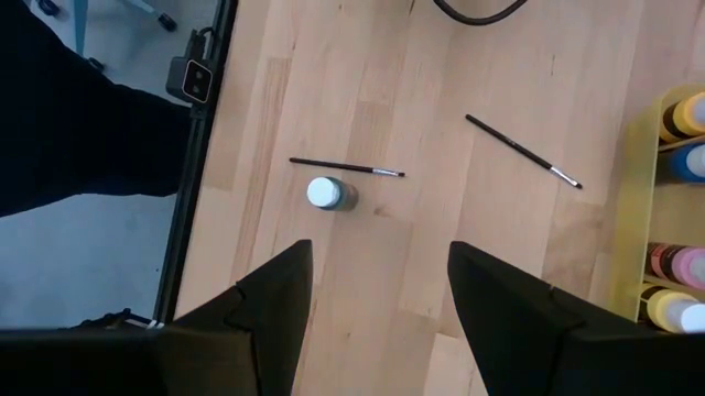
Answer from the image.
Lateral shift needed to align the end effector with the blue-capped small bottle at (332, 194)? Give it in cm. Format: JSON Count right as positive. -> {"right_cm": -2.8}
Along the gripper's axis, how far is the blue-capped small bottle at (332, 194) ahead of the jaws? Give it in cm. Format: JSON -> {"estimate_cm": 21.4}
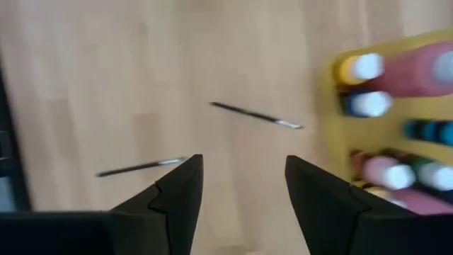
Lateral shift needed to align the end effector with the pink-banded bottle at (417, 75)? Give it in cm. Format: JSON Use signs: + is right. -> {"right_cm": 16.5}
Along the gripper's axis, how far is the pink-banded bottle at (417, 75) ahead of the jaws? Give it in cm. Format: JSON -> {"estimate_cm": 11.6}
